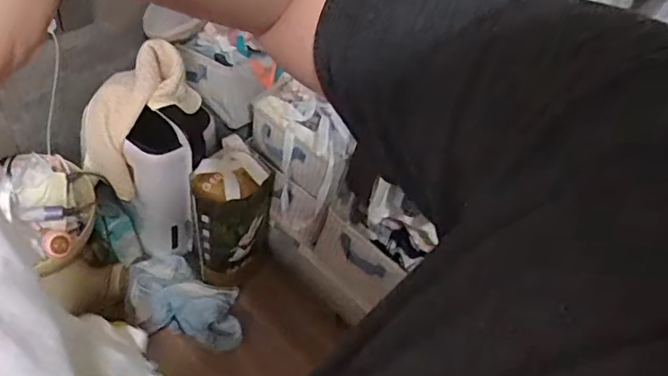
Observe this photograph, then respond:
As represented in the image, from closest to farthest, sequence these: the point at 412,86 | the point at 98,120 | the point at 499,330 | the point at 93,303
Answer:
1. the point at 499,330
2. the point at 412,86
3. the point at 98,120
4. the point at 93,303

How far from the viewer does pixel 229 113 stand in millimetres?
1388

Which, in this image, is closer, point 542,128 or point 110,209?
point 542,128

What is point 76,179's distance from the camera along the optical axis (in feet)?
4.250

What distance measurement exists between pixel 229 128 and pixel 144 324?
603 millimetres

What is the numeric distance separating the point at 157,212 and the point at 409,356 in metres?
1.235

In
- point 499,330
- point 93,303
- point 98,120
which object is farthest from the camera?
point 93,303

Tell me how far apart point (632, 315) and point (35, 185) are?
1350 millimetres

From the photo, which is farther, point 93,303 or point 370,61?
point 93,303

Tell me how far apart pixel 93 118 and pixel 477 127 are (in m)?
1.200

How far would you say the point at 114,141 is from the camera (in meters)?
1.259

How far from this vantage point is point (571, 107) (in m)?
0.251

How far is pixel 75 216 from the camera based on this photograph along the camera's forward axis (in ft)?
4.221

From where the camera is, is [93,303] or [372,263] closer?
[372,263]

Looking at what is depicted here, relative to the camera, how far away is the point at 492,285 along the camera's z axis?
25.5 centimetres

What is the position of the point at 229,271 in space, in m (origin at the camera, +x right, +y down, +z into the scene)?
(-0.299, 0.236, 1.487)

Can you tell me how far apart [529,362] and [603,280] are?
0.042 metres

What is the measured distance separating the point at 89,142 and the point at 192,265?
46.7 centimetres

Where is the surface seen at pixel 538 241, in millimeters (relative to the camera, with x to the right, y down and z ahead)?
(83, 23, 247)

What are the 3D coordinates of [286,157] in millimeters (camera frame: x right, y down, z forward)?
(-115, -69, 1256)

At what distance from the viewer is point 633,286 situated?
226 millimetres

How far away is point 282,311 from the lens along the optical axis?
5.012ft

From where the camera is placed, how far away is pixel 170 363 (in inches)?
55.02
